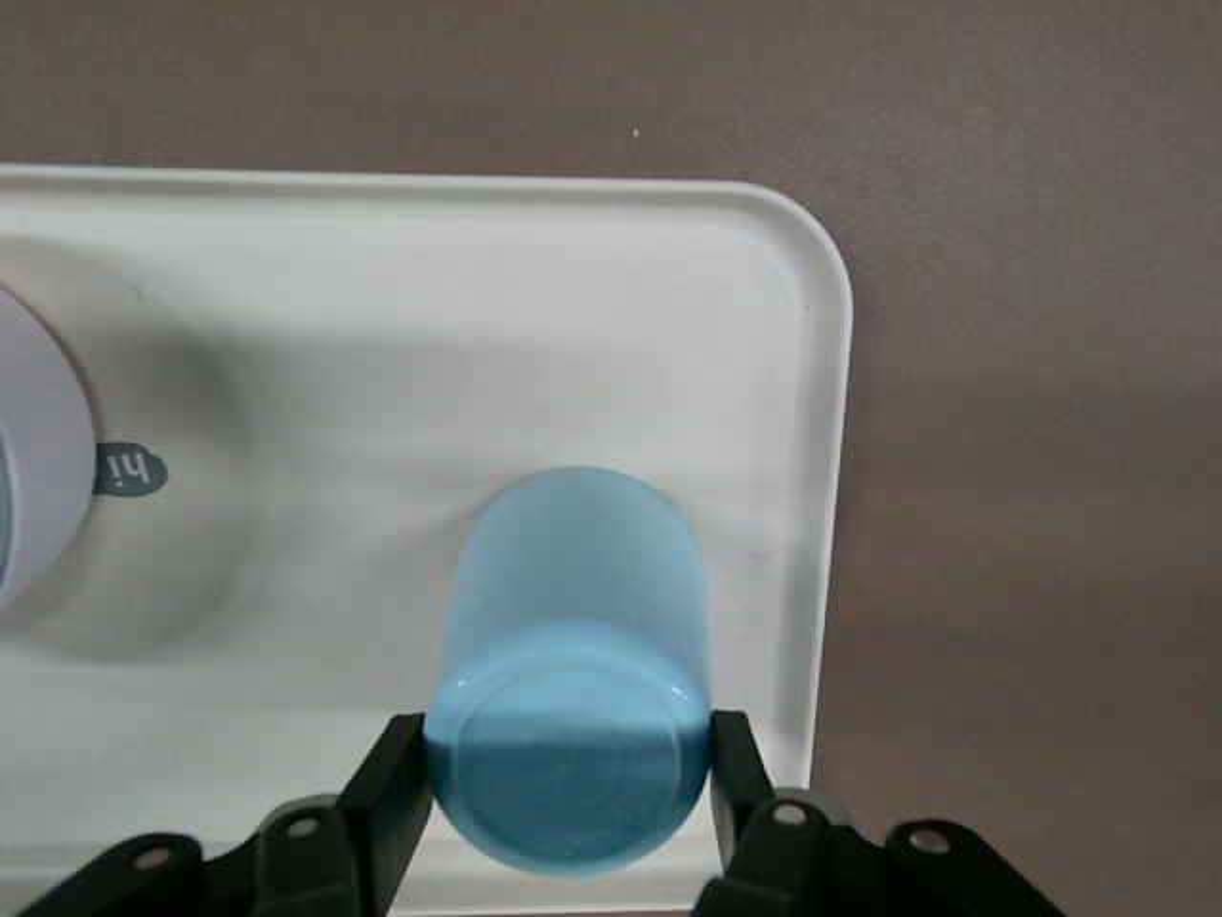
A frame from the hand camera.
### Is the light blue plastic tumbler small enough across to fit a 7 cm opening? Write 1 for yes and 0 for no.
1

### What's the z-distance of the light blue plastic tumbler from the camera in cm?
13.7 cm

### Measure how far the light blue plastic tumbler located at [569, 675] and the white tray located at [802, 342] are from each other. In cm, please.
11.4 cm

### The light blue plastic tumbler: how long in cm?
10.0 cm

